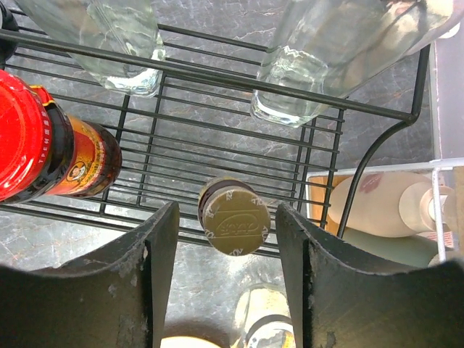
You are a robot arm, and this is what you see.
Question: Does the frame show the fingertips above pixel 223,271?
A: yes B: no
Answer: A

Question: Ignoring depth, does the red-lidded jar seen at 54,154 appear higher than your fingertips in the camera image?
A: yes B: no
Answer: A

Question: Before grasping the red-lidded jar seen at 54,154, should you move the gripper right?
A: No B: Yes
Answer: A

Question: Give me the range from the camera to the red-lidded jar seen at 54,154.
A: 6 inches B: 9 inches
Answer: A

